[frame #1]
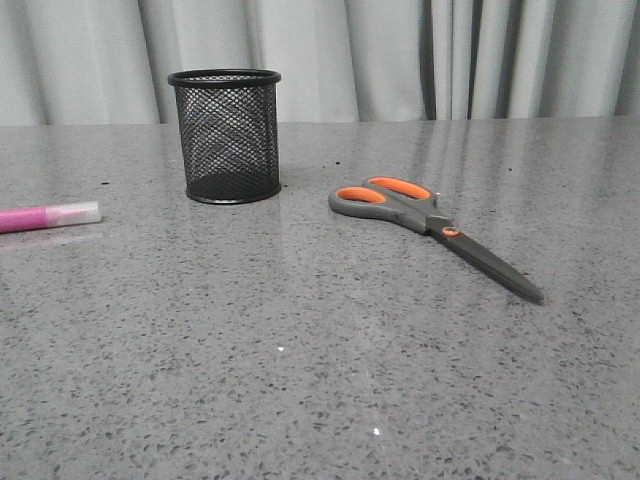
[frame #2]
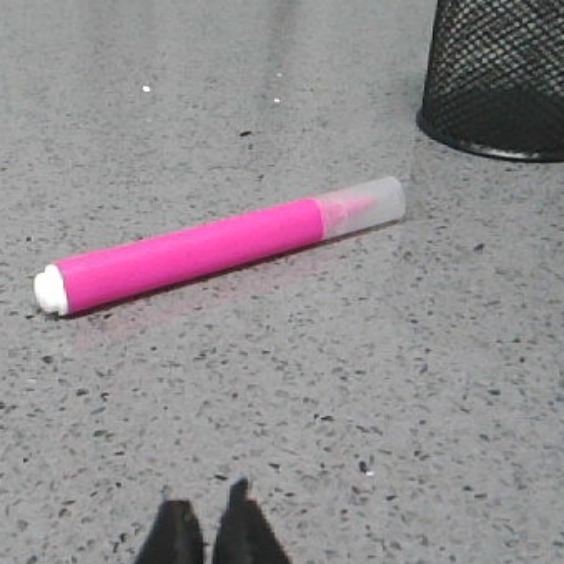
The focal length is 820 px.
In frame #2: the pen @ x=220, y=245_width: 16mm.
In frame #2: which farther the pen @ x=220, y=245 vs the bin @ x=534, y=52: The bin.
